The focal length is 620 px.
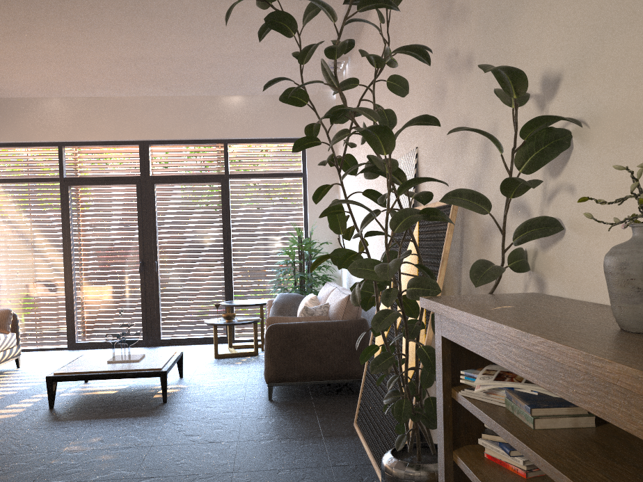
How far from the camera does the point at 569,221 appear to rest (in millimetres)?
2116

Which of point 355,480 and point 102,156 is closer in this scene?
point 355,480

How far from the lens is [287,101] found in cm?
329

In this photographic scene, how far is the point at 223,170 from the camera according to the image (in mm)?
8893

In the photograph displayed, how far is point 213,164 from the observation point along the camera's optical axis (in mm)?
8878

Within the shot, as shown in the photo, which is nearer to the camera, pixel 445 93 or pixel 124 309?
pixel 445 93

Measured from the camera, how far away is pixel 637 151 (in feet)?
5.67

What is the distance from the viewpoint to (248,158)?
8923mm

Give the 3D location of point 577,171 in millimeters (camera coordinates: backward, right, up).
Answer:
(-2056, 849, 230)

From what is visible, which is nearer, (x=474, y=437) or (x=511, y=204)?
(x=474, y=437)

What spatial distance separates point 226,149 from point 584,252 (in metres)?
7.28

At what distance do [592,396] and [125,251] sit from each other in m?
8.28

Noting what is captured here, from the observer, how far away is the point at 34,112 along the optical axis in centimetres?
851

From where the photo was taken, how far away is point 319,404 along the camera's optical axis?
525 cm

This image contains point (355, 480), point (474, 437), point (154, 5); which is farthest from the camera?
point (154, 5)

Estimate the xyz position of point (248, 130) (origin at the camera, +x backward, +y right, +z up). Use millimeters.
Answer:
(-8757, -1025, 1555)

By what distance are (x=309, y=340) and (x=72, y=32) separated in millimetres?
3607

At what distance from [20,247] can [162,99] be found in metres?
2.87

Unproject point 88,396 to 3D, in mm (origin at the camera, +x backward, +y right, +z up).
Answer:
(-5809, -2227, -1480)

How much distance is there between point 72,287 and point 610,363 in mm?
8588

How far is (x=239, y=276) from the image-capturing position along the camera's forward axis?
8.90 m

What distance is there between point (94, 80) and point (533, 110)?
6336 mm

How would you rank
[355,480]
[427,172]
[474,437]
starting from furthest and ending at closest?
1. [427,172]
2. [355,480]
3. [474,437]
